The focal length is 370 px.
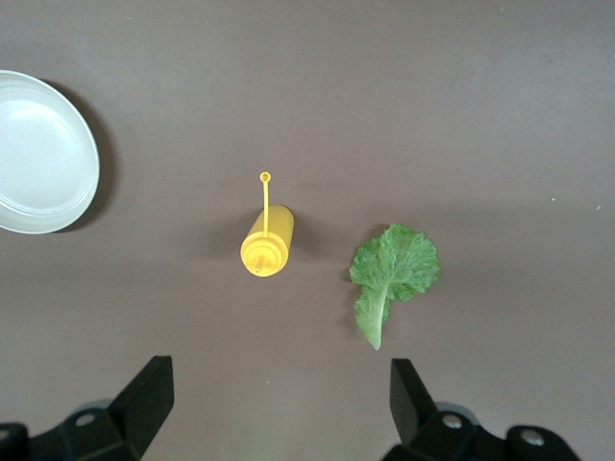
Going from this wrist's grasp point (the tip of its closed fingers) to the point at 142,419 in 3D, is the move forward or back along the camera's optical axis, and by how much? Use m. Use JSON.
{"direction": "back", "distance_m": 0.042}

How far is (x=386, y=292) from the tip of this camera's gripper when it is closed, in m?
0.364

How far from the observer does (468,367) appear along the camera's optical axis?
0.570m

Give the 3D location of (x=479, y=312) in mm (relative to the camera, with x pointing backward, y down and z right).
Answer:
(-545, 119, 251)

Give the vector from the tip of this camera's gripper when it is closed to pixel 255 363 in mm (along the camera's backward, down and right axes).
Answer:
(-403, 141, -73)

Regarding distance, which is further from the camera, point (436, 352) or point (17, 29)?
point (436, 352)

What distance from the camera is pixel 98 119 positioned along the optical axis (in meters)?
0.470

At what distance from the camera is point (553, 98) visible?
464 mm

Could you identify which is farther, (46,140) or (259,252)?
(46,140)

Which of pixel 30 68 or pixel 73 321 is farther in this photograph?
pixel 73 321

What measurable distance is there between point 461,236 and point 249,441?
46.7cm

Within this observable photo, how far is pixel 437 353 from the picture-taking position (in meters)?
0.564

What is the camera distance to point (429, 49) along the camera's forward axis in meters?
0.448

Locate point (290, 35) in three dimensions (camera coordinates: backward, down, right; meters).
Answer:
(-0.444, -0.237, -0.023)

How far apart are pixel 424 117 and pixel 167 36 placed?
1.082ft

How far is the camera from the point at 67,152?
0.475m

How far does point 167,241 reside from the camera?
1.686ft

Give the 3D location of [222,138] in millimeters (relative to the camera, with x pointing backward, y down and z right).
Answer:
(-476, -120, -112)

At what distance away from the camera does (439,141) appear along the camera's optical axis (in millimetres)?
478

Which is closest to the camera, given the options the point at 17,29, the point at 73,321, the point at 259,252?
the point at 259,252

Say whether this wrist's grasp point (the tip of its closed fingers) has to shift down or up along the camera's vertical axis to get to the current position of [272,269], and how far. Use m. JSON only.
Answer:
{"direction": "up", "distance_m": 0.023}

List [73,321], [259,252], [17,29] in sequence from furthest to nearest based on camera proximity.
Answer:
[73,321], [17,29], [259,252]

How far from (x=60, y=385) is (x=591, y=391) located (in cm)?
83.6

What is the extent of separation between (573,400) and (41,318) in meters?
0.830

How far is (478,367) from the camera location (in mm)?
570

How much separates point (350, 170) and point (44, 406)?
603 millimetres

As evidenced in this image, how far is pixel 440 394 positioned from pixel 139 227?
51.8 cm
